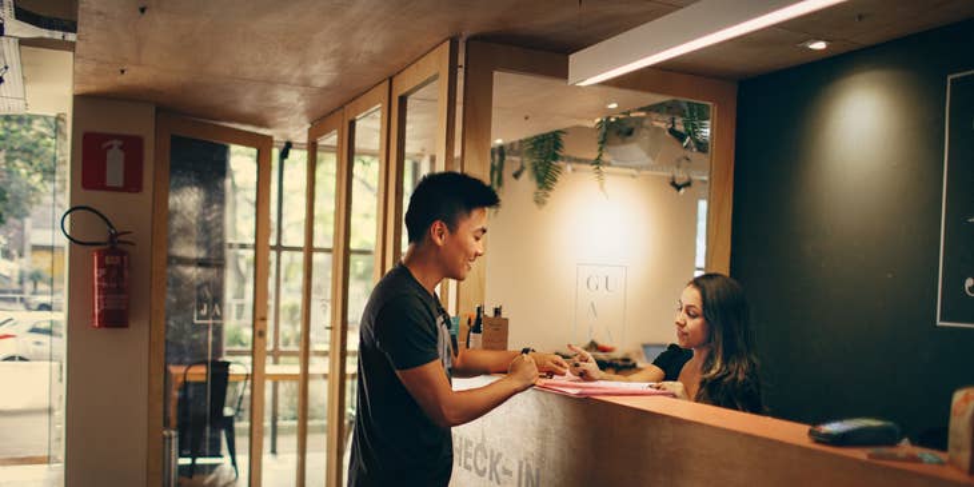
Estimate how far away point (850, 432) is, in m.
1.66
